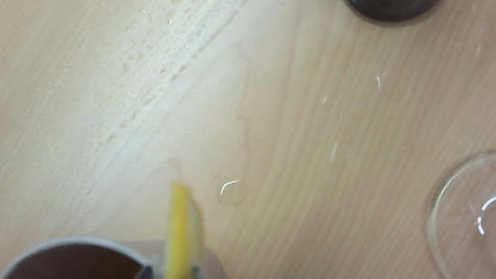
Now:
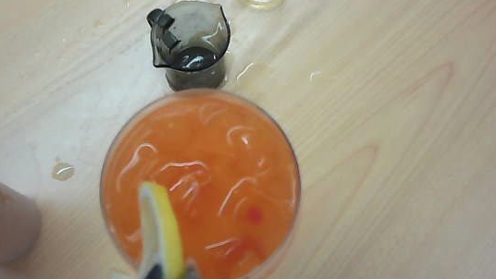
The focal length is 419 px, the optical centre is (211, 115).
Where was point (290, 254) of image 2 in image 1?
out of view
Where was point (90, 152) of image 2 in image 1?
[262, 153]
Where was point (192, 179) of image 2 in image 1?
out of view
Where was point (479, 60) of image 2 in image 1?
out of view
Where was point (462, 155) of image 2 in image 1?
out of view
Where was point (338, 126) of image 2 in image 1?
out of view
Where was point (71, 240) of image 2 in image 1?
out of view
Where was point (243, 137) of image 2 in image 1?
out of view
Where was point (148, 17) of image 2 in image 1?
out of view
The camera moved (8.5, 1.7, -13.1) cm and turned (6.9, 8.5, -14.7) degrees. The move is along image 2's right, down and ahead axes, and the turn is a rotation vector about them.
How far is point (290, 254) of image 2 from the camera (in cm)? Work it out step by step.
Same point in image 1: out of view, so can't triangulate
Depth by eye ≈ 31.5 cm
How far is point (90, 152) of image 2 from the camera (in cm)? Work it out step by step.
Same point in image 1: (262, 153)
Lens distortion: small
Corrected for the turn = (262, 153) rotated by (-6.9, -8.5, 14.7) degrees = (183, 208)
Shift in x = 183 − 90 = 93 px
Pixels from centre = 183 − 211 = -28 px
Depth = (focal length × move right − pixels from centre × move ahead) ÷ shift = (419 × 8.5 − (-28) × (-13.1)) ÷ 93 = (3561.5 − 366.8) ÷ 93 = 3194.7 ÷ 93 = 34.4 cm
